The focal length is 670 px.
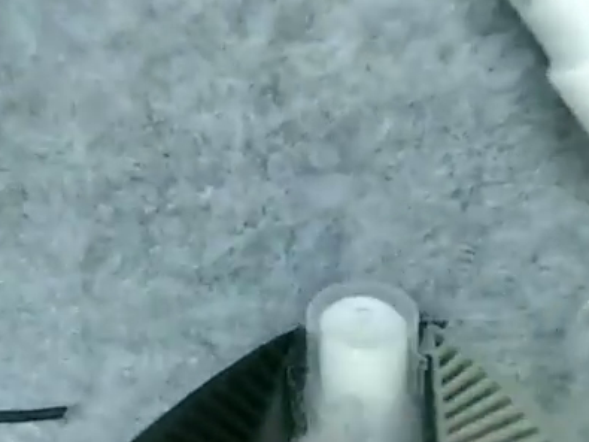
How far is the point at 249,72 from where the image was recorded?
9.7 cm

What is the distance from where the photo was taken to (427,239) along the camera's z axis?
0.106 meters

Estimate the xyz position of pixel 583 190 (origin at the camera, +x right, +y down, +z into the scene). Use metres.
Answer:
(0.043, -0.005, 0.100)

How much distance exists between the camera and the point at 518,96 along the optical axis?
0.310 feet

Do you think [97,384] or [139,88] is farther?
[97,384]

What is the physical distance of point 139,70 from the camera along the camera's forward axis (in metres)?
0.098

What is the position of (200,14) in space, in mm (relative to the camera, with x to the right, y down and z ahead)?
(-13, -28, 94)

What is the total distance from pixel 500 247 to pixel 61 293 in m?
0.074

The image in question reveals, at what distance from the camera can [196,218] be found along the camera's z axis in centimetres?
10.8

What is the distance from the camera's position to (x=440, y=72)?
9.4 centimetres

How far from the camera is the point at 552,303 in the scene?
110mm

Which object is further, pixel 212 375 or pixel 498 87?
pixel 212 375

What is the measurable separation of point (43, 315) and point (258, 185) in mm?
47

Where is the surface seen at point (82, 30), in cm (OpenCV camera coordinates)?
(-2.9, -2.6, 9.6)

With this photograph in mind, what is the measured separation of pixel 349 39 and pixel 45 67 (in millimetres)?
44

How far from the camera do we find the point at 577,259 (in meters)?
0.105

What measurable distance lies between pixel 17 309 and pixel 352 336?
60mm

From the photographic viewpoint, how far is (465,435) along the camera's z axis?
0.095 m

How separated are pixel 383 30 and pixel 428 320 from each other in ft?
0.157

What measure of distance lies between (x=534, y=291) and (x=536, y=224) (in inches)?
0.50
